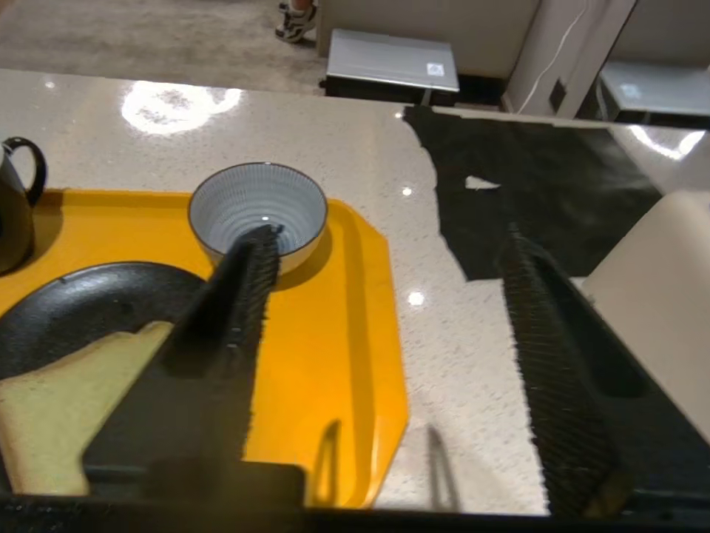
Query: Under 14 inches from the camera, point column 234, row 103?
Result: No
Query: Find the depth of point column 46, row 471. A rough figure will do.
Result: About 11 inches
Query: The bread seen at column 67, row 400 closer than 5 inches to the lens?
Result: No
